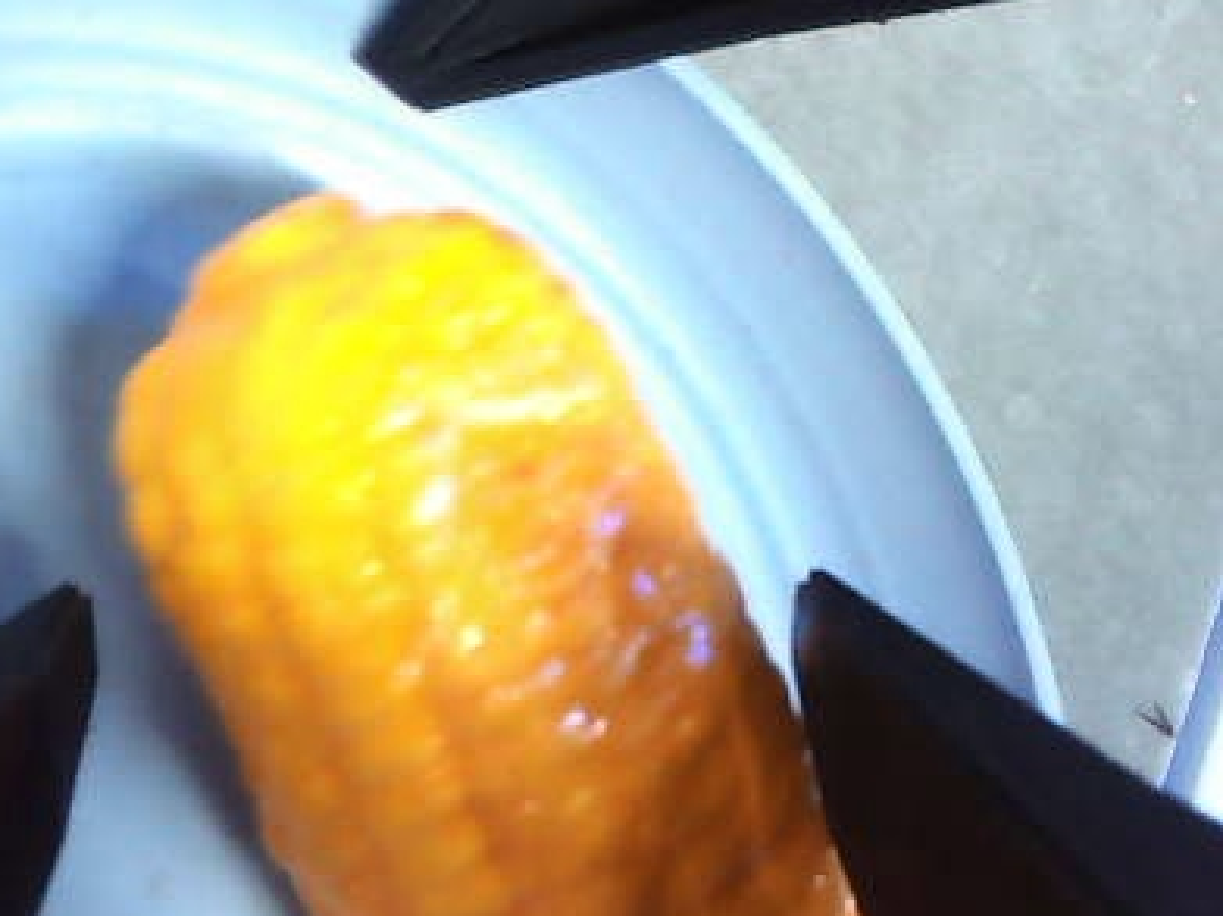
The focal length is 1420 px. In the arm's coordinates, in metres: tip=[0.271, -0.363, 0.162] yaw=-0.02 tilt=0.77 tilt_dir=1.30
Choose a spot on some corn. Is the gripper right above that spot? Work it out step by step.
Corn: at (448, 601)
Where the gripper would land: (460, 617)
Offset right in the picture ≈ -0.002 m
Offset up in the picture ≈ 0.001 m
Picture right, in the arm's axes = (cos(yaw), sin(yaw)) = (cos(-0.02), sin(-0.02)) = (1.000, -0.020)
Picture up, in the arm's axes = (-sin(yaw), cos(yaw)) = (0.020, 1.000)
Move = offset right * picture right + offset up * picture up = -0.002 * (1.000, -0.020) + 0.001 * (0.020, 1.000) = (-0.002, 0.001) m
Goal = tip + move = (0.271, -0.363) + (-0.002, 0.001) = (0.269, -0.362) m
Distance to move = sqrt((-0.002)^2 + 0.001^2) = 0.002 m
Lined up (within 0.02 m)? 0.002 < 0.02, so yes
